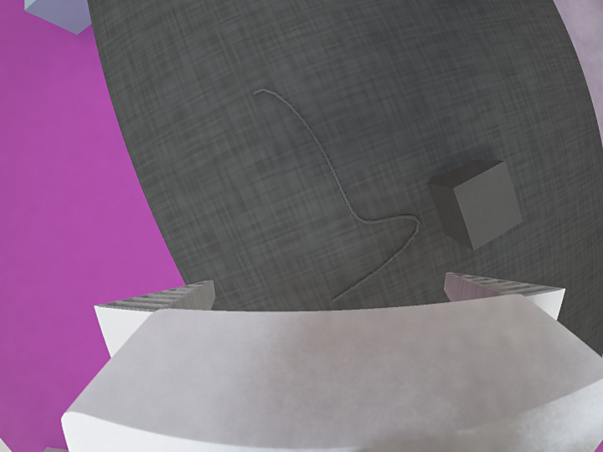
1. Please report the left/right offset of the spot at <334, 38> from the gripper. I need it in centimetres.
1.5 cm right
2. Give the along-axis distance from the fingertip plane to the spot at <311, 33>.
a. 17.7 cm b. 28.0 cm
a
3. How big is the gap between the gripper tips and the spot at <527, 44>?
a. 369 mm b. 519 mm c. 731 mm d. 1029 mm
a
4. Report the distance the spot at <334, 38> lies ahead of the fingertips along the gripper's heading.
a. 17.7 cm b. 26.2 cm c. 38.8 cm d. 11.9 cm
a
